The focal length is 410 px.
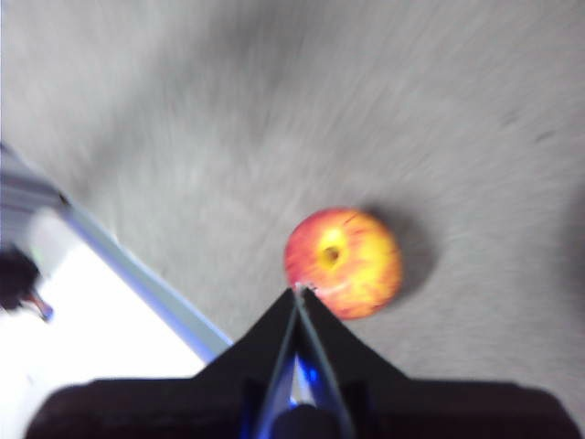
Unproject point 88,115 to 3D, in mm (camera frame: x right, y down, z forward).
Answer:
(-253, -122, 494)

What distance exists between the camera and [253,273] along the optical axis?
1.155 ft

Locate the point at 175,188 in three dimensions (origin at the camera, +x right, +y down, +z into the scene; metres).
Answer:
(-0.124, -0.029, 0.411)

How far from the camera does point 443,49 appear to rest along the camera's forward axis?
0.32m

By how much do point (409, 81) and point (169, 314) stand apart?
29.3 cm

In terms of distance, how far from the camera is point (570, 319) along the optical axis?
251 mm

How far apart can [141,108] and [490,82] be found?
35.1 cm

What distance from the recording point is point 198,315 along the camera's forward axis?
36.8 cm

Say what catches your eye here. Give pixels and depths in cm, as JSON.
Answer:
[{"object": "apple", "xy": [345, 261], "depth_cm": 25.5}]

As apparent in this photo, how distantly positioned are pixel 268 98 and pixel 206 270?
0.553ft

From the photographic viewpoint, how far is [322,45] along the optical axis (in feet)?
1.21

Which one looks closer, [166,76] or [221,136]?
[221,136]

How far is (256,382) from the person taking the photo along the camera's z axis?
6.8 centimetres

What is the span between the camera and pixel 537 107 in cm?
28.2

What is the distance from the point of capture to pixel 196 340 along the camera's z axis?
1.197 ft

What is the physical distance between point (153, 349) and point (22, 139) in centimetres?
35.9

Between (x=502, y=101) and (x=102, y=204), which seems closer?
(x=502, y=101)

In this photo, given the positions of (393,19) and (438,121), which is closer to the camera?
(438,121)
